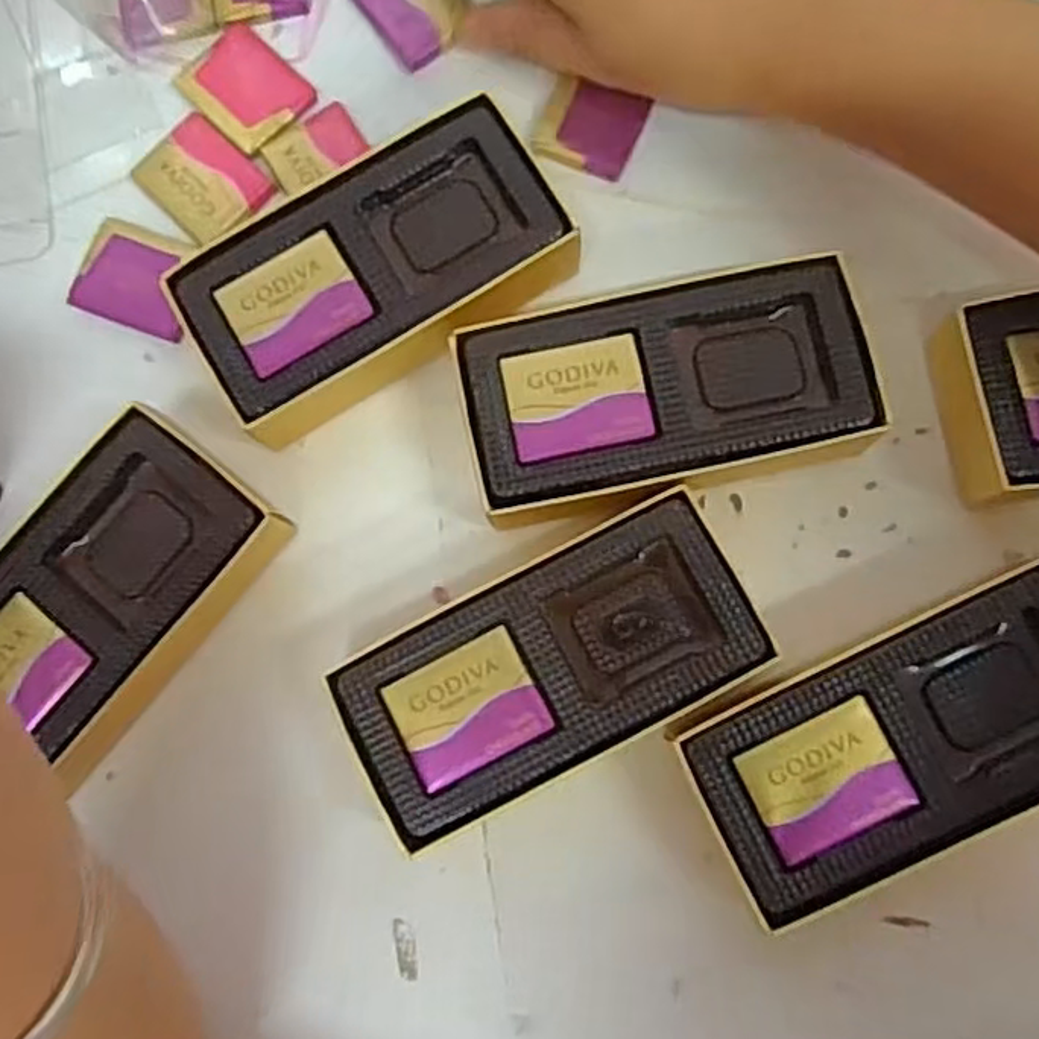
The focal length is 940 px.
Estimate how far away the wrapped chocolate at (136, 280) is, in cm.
31.1
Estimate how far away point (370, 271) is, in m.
0.27
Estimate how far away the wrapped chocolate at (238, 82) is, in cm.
31.4
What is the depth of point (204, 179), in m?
0.31
